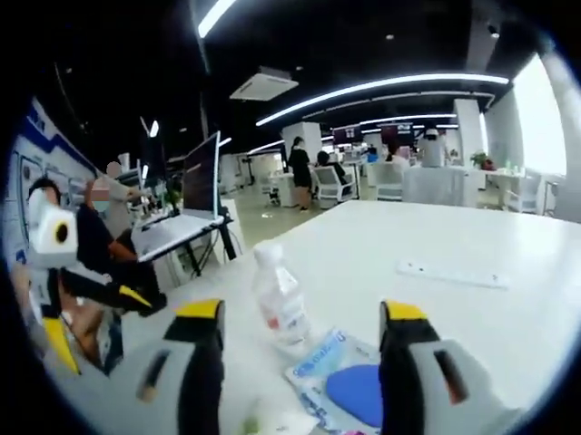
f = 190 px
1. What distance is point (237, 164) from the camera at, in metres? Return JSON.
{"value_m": 5.479}
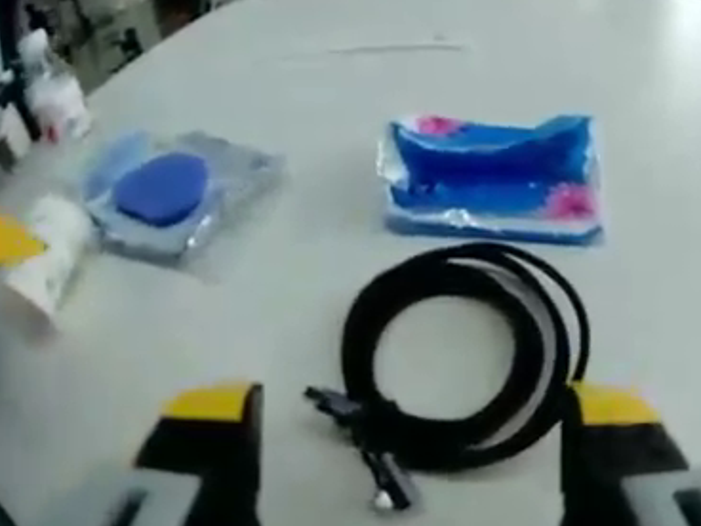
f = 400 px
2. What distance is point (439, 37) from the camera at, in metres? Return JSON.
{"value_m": 0.437}
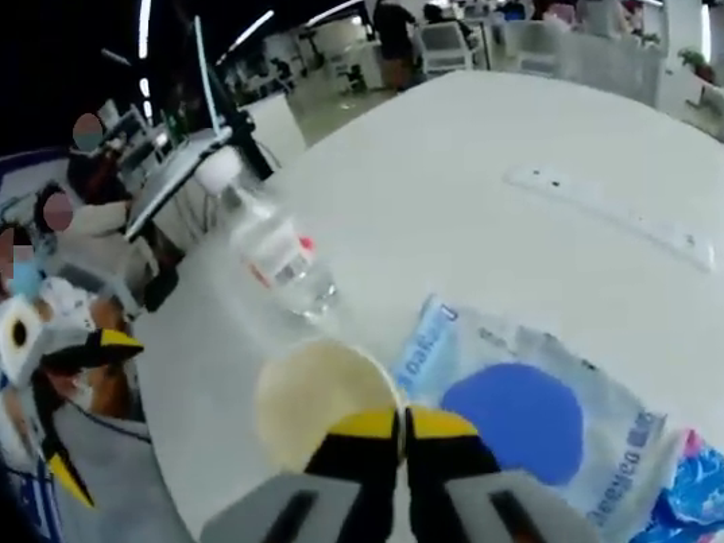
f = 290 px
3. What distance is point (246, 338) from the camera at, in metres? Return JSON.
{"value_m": 0.298}
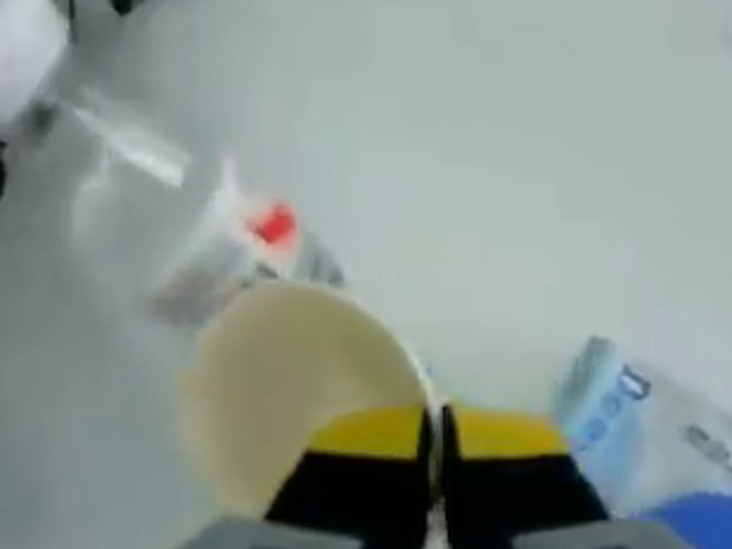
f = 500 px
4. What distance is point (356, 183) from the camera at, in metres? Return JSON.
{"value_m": 0.241}
